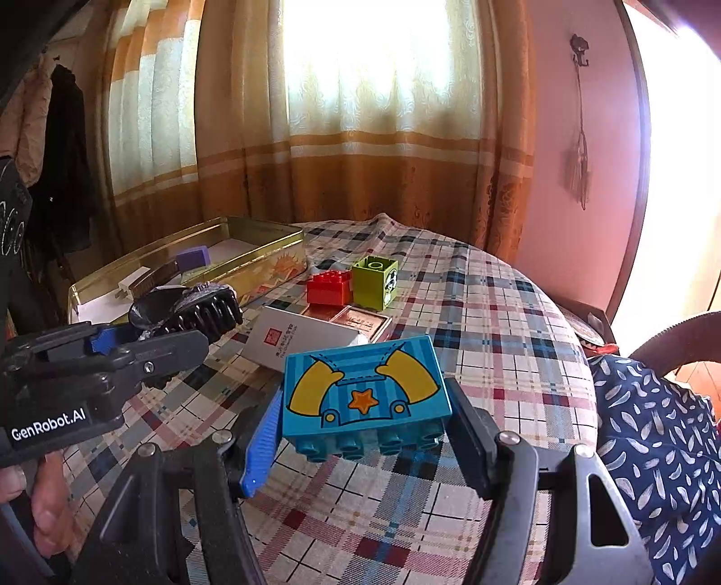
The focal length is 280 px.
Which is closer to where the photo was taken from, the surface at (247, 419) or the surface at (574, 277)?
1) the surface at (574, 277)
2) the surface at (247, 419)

2

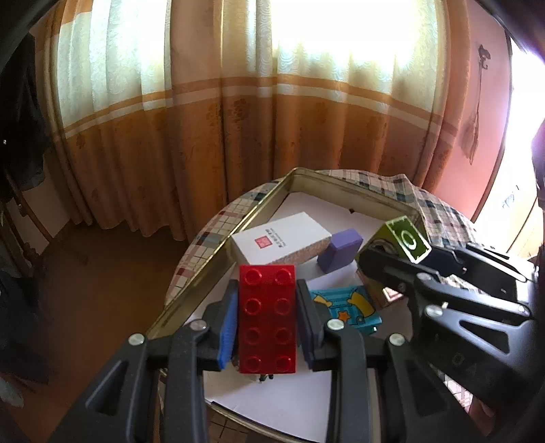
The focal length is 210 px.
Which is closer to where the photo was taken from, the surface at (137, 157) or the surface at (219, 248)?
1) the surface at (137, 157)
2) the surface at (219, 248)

2

